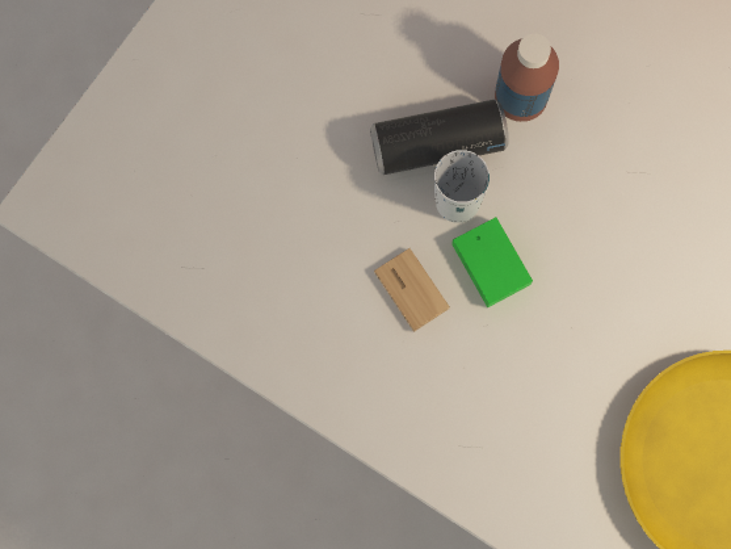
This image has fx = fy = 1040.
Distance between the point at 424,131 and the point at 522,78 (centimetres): 11.0 centimetres
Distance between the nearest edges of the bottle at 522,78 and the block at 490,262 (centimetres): 11.2 centimetres
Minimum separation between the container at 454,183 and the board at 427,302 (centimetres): 4.8 centimetres
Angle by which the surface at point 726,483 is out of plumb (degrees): 90°
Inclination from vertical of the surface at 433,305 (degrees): 89°
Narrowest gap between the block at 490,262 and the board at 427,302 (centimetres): 3.4 centimetres
